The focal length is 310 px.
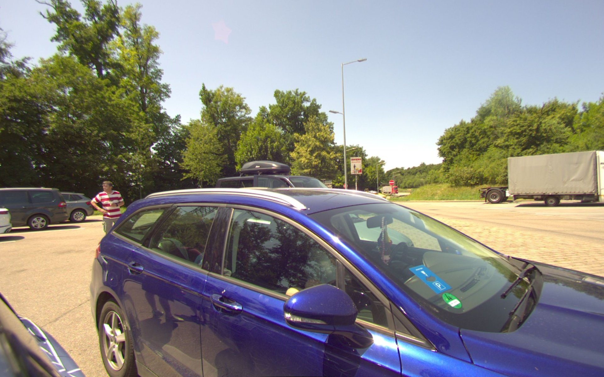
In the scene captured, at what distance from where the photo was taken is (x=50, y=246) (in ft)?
29.1

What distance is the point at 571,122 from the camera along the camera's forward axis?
38615 mm

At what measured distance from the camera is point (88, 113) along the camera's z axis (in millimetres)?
27473

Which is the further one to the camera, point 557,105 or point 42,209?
point 557,105

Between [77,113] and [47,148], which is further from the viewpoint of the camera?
[77,113]

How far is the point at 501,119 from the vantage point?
43.3 metres

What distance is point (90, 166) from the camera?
960 inches

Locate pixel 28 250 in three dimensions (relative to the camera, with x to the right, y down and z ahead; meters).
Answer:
(-7.10, 1.63, 8.30)

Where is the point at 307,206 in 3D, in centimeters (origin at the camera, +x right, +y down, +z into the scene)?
(8, 15, 257)

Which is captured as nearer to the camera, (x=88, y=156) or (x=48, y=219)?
(x=48, y=219)

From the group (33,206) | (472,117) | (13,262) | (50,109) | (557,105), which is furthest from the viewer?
(472,117)

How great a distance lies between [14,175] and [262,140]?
838 inches

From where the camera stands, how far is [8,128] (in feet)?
68.7

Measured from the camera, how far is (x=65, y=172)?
24.1 m

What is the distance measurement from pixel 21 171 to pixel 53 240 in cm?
1591

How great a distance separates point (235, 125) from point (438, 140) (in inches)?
1259

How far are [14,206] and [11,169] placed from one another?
39.5 ft

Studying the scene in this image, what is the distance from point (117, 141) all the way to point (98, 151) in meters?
1.85

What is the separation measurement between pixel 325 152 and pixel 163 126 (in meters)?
27.7

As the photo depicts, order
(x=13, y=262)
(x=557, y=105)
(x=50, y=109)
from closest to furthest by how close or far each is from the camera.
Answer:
1. (x=13, y=262)
2. (x=50, y=109)
3. (x=557, y=105)

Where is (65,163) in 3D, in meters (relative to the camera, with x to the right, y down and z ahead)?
(-17.47, -1.76, 23.62)

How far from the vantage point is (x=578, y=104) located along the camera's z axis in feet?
130

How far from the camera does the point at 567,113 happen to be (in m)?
37.8
